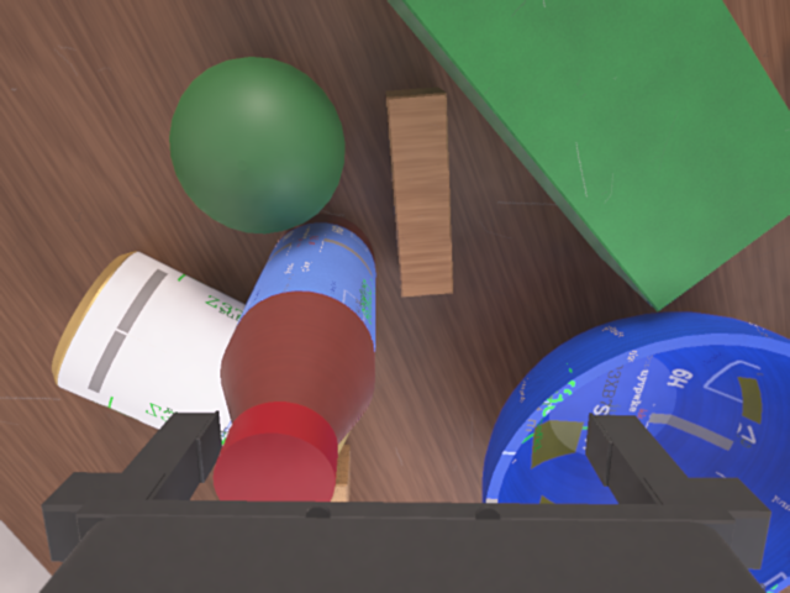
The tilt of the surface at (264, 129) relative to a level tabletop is 23°.
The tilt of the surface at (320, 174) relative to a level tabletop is 51°.
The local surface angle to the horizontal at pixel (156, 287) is 73°.
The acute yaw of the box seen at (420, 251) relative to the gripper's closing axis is 86°.
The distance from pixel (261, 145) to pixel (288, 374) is 8.3 centimetres.
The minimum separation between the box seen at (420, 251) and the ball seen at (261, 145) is 1.8 centimetres.
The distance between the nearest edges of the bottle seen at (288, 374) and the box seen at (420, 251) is 1.1 centimetres.
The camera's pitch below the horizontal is 66°.
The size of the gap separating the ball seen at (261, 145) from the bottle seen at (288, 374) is 0.6 centimetres.
